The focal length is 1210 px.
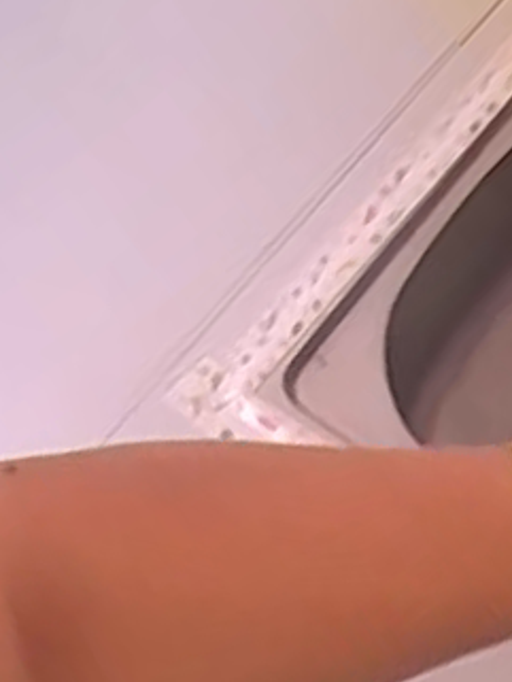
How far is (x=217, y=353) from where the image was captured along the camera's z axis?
696 millimetres

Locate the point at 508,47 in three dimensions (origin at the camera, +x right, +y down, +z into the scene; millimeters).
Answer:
(169, -196, 790)

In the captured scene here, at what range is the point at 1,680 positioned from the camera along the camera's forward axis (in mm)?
290

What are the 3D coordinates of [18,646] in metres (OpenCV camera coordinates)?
(-0.056, 0.072, 0.290)

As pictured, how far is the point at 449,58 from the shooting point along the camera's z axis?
0.804m

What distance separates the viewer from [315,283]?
2.331ft

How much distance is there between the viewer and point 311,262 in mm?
719

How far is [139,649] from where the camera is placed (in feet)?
0.990

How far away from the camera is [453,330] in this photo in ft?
2.726

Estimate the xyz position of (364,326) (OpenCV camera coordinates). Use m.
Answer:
(0.063, -0.009, 0.695)

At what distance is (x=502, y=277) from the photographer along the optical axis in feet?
2.718

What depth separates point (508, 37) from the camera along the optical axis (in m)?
0.796
